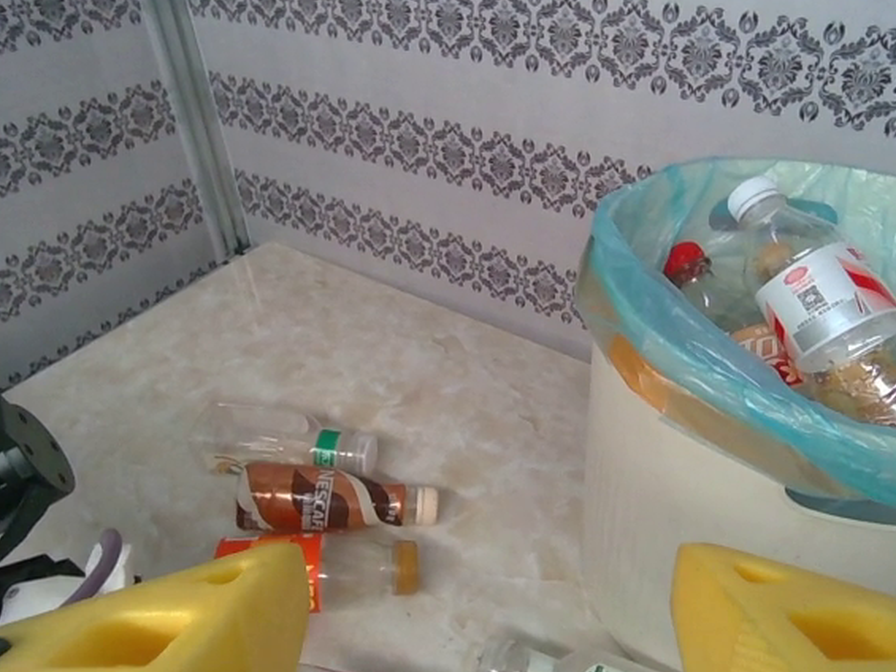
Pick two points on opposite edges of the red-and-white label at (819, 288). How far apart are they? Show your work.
Real span ≈ 4.7 cm
Edges: (803, 258), (843, 332)
Span in pixels = sqrt((843 - 803)^2 + (332 - 258)^2) = 84 px
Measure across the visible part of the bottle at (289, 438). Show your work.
Real span ≈ 17.1 cm
Edges: (191, 437), (376, 439)
Span in pixels = sqrt((376 - 191)^2 + (439 - 437)^2) = 185 px
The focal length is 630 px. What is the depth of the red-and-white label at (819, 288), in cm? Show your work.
Distance = focal length * real span / span in pixels = 630 * 4.7 / 84 = 35.2 cm
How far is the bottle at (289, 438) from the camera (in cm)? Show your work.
Distance = focal length * real span / span in pixels = 630 * 17.1 / 185 = 58.2 cm
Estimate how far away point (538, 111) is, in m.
0.594
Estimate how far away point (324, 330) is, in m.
0.761
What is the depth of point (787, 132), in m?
0.490
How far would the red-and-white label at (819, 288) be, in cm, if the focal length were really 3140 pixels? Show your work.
Distance = focal length * real span / span in pixels = 3140 * 4.7 / 84 = 175.7 cm
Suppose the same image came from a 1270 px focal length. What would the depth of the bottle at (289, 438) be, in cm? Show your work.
Distance = focal length * real span / span in pixels = 1270 * 17.1 / 185 = 117.4 cm
